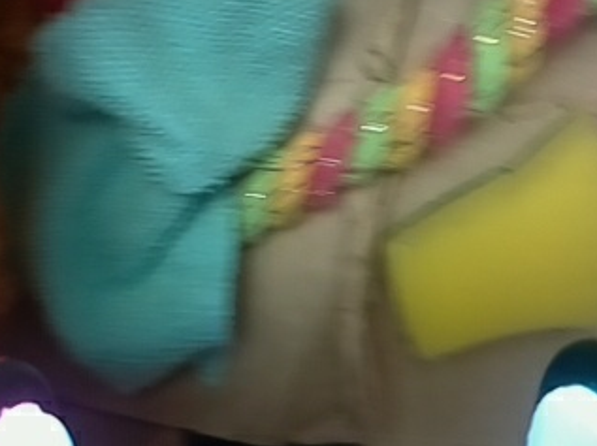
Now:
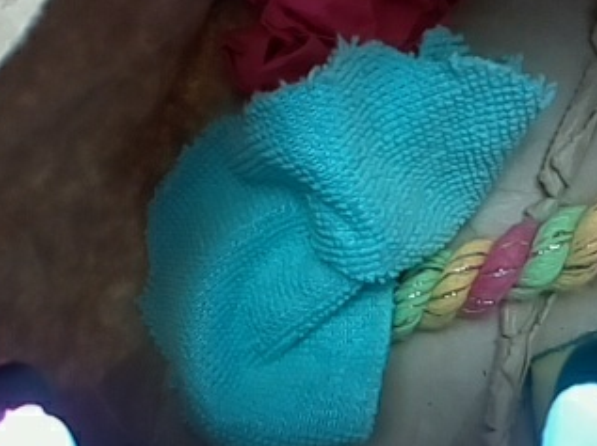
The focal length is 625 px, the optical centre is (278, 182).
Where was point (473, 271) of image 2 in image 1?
[311, 166]
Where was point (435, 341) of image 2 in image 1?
[291, 238]
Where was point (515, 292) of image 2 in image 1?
[348, 178]
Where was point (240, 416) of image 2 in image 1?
[110, 343]
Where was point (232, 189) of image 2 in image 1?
[60, 127]
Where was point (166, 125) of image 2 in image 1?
out of view
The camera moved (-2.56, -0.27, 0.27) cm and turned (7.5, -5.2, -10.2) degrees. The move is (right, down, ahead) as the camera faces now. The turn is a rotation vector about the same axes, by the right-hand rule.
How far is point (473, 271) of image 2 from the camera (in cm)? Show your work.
In image 1: (311, 166)
Lens distortion: small
Without the rotation = (311, 166) rotated by (-7.5, 5.2, 10.2) degrees = (363, 259)
Shift in x = 363 − 473 = -110 px
Pixels from centre = 363 − 278 = 85 px
Depth = (focal length × move right − pixels from centre × move ahead) ÷ shift = (625 × (-2.56) − 85 × 0.27) ÷ (-110) = (-1600 − 22.95) ÷ (-110) = -1622.95 ÷ (-110) = 14.8 cm
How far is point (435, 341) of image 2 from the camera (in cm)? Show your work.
In image 1: (291, 238)
Lens distortion: small
Without the rotation = (291, 238) rotated by (-7.5, 5.2, 10.2) degrees = (331, 329)
Shift in x = 331 − 435 = -104 px
Pixels from centre = 331 − 278 = 53 px
Depth = (focal length × move right − pixels from centre × move ahead) ÷ shift = (625 × (-2.56) − 53 × 0.27) ÷ (-104) = (-1600 − 14.31) ÷ (-104) = -1614.31 ÷ (-104) = 15.5 cm
